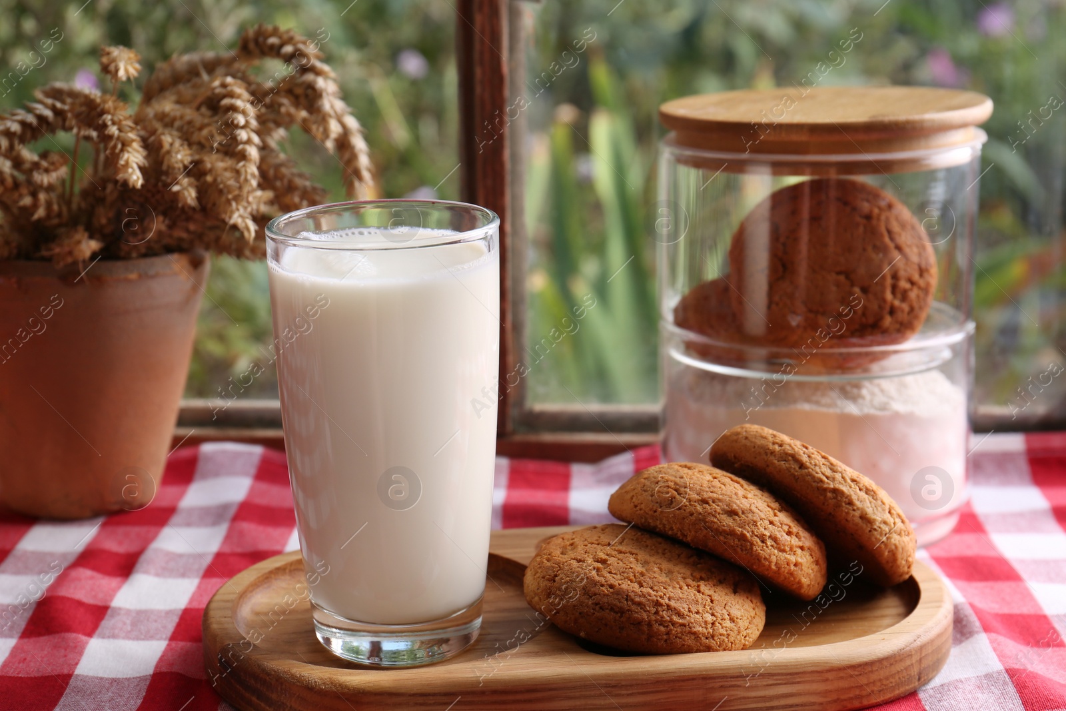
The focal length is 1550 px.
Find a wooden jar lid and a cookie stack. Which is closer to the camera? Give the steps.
Wooden jar lid: pixel (829, 118), depth ≈ 56.1 cm
Cookie stack: pixel (717, 546), depth ≈ 48.3 cm
Depths: 48.3 < 56.1
Closer to the camera: cookie stack
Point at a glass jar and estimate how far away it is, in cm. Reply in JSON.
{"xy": [823, 278], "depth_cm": 56.9}
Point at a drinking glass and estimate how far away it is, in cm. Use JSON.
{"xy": [388, 418], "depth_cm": 47.6}
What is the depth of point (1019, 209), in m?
0.736
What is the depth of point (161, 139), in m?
0.556
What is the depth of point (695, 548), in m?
0.495
